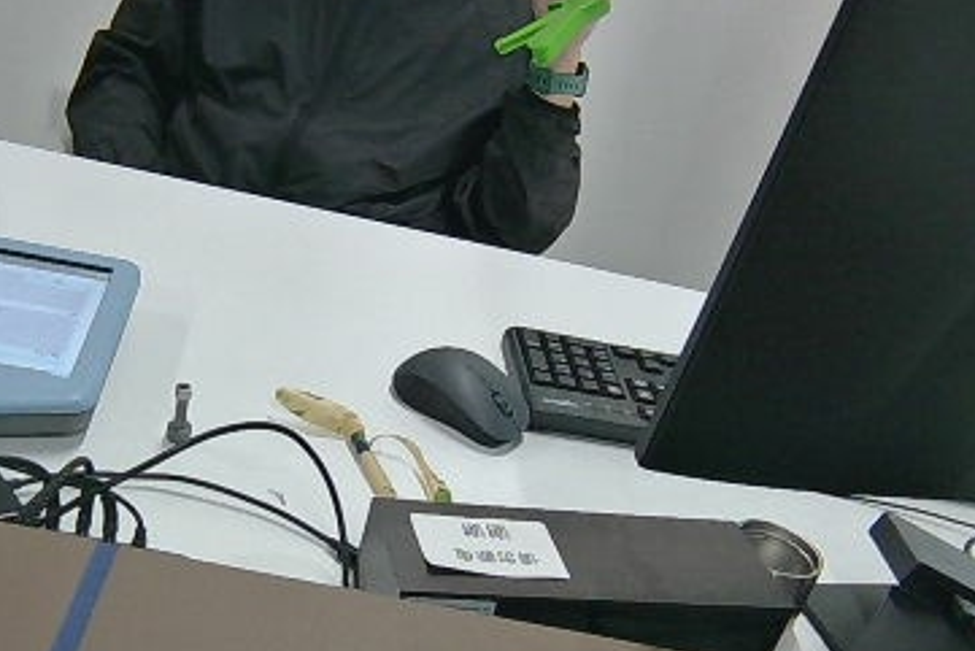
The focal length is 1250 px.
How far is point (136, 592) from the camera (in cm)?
52.6
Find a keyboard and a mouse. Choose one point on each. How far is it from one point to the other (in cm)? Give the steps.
Keyboard: at (587, 387), depth: about 95.8 cm
Mouse: at (457, 387), depth: about 89.6 cm
Offset across the image: about 10.3 cm
Depth offset = 95.8 - 89.6 = 6.2 cm
Total distance = sqrt(offset across the image^2 + depth offset^2) = sqrt(10.3^2 + 6.2^2) = 12.0 cm
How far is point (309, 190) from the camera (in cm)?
138.7
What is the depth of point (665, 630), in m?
0.671
